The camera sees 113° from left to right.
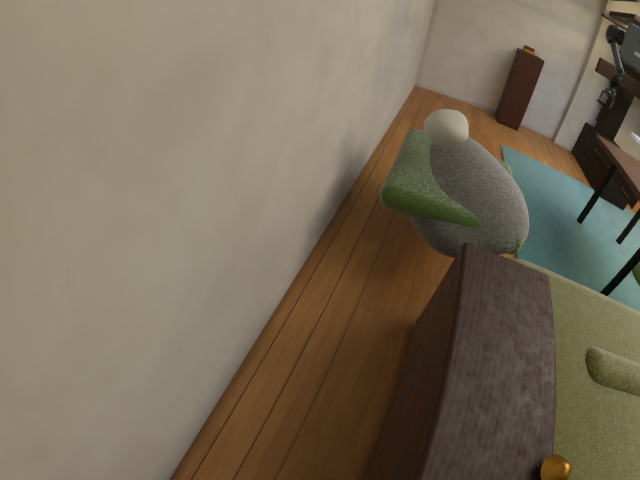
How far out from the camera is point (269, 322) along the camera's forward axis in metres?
1.383

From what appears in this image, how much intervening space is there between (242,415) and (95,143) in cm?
108.3

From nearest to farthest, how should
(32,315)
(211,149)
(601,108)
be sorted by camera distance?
(32,315), (211,149), (601,108)

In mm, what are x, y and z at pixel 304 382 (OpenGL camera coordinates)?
(-62, -567, -1205)

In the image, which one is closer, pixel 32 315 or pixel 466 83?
pixel 32 315

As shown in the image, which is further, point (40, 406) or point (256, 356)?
point (256, 356)

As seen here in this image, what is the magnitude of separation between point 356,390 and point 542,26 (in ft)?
15.250

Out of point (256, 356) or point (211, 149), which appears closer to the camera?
point (211, 149)

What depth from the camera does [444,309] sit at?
39.10 inches

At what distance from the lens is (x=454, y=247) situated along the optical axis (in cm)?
128.1

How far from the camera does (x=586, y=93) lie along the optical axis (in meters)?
2.984

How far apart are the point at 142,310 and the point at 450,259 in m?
1.652

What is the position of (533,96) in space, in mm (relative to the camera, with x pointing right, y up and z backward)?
(2969, 1995, -3517)

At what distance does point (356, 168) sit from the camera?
2.095 metres

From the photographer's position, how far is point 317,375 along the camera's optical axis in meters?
1.232

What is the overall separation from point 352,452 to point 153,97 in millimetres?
1224

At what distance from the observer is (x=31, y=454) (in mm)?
292

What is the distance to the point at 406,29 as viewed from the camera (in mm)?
2054

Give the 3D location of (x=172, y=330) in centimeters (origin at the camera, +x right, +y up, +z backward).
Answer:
(-33.4, -20.5, -66.2)

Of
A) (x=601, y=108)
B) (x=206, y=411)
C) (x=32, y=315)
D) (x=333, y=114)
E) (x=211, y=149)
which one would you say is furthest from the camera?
(x=601, y=108)

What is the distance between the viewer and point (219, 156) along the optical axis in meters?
0.618

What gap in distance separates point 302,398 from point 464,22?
4553mm

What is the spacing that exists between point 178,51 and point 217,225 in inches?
15.88
